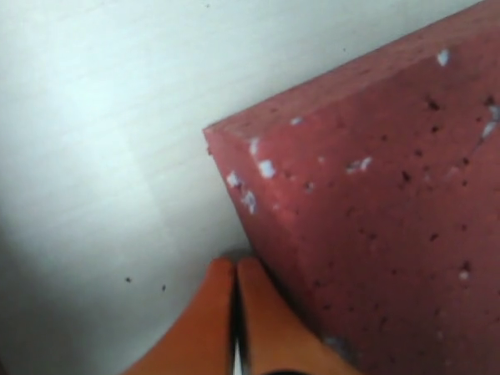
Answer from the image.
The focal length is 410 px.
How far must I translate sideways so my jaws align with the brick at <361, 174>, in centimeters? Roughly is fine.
Right 2 cm

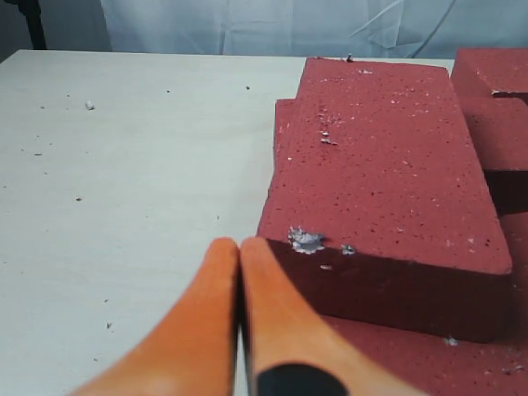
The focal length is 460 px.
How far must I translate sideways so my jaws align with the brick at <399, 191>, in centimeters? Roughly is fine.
Right 9 cm

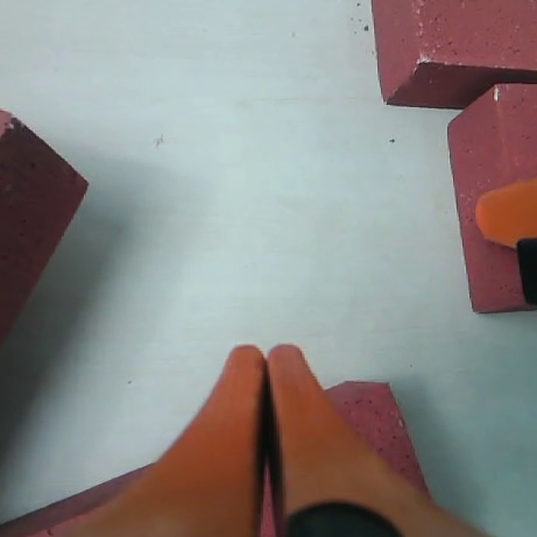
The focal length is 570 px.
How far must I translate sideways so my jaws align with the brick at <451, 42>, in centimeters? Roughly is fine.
Right 10 cm

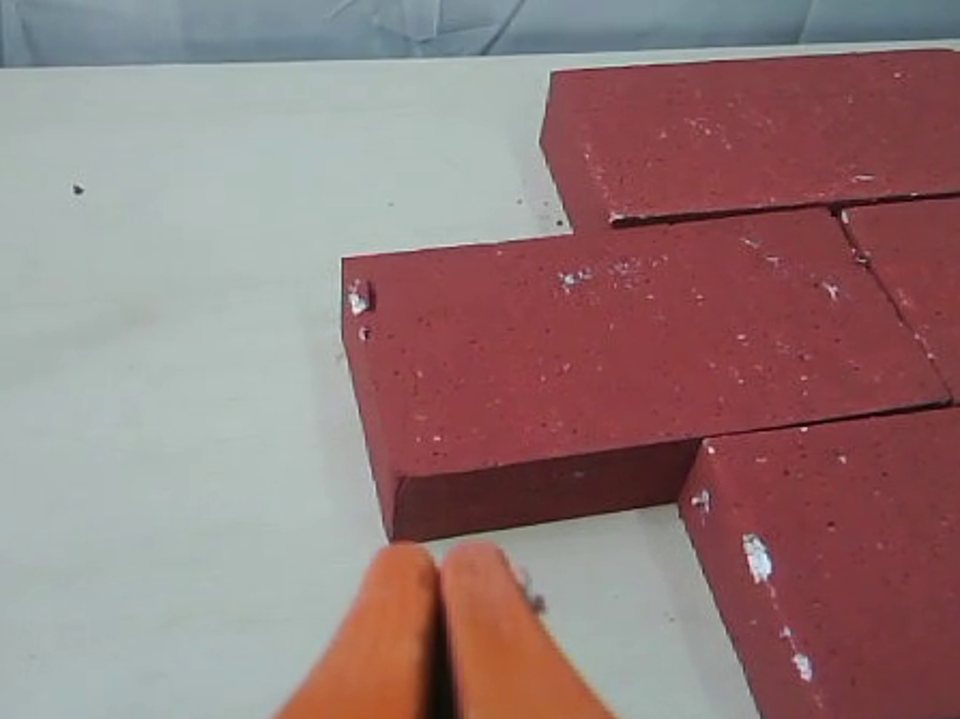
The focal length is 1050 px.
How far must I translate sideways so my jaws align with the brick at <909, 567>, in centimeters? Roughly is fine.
Right 17 cm

